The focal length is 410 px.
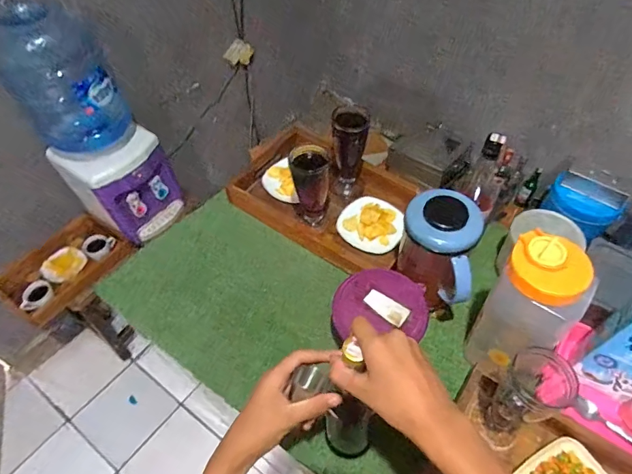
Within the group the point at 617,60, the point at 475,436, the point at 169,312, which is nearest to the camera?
the point at 475,436

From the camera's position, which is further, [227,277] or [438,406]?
[227,277]

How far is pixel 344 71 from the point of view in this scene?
2247 millimetres

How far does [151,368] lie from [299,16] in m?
1.798

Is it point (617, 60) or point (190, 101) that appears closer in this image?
point (617, 60)

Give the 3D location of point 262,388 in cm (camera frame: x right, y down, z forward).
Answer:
(-5.6, 16.3, 43.7)

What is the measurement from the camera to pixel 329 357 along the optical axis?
453 mm

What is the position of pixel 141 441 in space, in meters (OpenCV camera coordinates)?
(-0.671, 0.793, 1.599)

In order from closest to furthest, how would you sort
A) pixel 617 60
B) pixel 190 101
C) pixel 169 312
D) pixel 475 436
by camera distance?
pixel 475 436
pixel 169 312
pixel 617 60
pixel 190 101

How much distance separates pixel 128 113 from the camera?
1.355 m

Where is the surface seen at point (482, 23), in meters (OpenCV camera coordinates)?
(0.736, -0.937, 1.769)

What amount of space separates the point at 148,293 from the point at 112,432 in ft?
3.852

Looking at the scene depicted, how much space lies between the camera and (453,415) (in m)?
0.352

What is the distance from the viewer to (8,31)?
3.390 feet

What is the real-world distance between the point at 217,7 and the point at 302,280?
60.51 inches

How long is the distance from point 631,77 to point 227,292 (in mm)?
1695

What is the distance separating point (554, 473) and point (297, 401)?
40.8 centimetres

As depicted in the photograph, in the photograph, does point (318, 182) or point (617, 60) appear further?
point (617, 60)

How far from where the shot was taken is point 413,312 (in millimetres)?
635

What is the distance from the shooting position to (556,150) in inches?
69.13

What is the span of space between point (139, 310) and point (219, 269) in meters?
0.161

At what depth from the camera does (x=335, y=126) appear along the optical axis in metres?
0.805

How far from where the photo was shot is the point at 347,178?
923 mm
